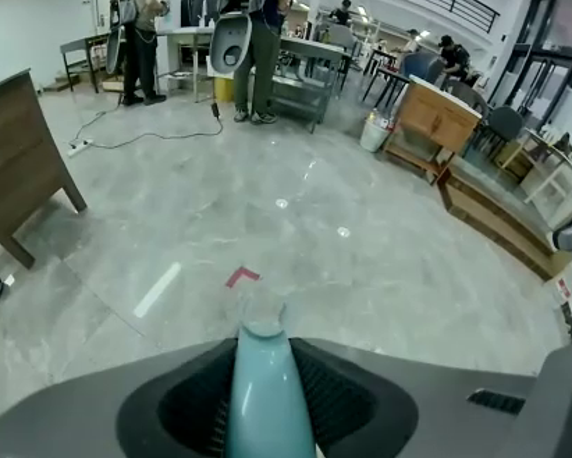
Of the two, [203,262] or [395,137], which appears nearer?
[203,262]

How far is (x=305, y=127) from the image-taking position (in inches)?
77.94

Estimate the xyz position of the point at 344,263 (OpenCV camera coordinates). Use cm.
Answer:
(27.9, 16.4, 98.6)

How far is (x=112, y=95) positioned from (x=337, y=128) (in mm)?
2902

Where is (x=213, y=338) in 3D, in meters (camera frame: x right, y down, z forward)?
(-0.244, 0.382, 0.644)

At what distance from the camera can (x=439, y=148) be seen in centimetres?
184.0

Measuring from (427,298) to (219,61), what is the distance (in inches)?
81.03

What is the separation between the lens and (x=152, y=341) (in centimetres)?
57.7

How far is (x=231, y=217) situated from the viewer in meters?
1.01

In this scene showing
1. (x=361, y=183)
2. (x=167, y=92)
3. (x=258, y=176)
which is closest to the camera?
(x=258, y=176)

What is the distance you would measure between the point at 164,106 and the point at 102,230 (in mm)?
1707

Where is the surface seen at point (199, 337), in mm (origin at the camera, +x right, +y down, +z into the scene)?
(-292, 377, 634)

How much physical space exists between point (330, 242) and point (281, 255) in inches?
10.73

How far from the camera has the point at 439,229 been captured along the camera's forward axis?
137.8 cm

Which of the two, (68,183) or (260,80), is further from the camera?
(260,80)

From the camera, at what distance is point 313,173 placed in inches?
56.72

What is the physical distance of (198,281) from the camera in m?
0.76

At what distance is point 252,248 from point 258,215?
0.693 feet

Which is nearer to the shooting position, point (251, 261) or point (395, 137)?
point (251, 261)

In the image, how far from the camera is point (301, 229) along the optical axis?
3.515 feet

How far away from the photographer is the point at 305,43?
1437 millimetres

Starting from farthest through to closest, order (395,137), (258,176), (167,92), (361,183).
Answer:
(167,92), (395,137), (361,183), (258,176)

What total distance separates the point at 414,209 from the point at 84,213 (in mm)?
2094
